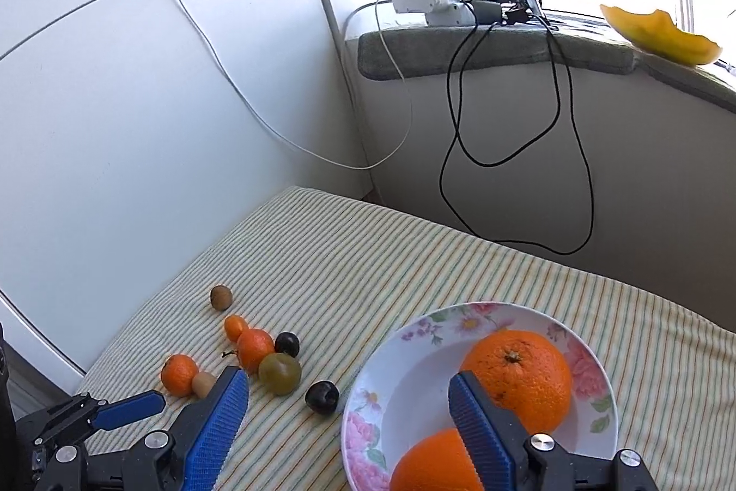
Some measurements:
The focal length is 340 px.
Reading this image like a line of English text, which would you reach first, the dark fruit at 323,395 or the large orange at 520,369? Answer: The dark fruit.
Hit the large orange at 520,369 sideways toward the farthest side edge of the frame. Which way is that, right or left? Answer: Left.
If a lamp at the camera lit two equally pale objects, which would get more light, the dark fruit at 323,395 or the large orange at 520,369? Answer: The large orange.
